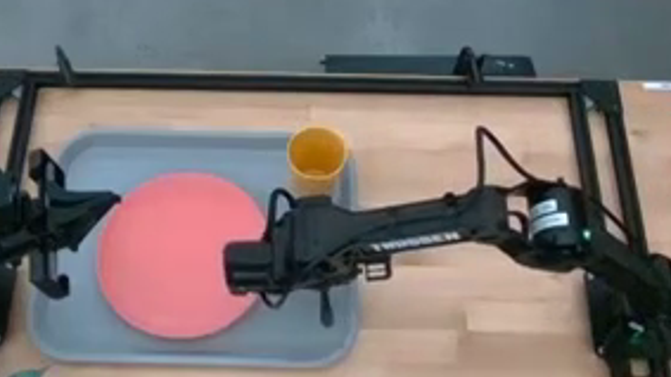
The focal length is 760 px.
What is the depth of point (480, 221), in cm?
72.5
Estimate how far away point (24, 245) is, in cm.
83.3
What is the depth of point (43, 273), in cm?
77.8
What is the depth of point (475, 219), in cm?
72.9
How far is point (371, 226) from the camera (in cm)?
77.4
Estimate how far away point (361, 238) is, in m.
0.773
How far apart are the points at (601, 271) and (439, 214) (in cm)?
21.9
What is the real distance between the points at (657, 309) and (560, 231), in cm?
25.8
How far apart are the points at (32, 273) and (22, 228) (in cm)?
6.6
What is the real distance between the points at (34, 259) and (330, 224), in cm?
31.3
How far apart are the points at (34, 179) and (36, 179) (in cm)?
0.3
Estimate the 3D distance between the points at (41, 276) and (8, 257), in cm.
8.6
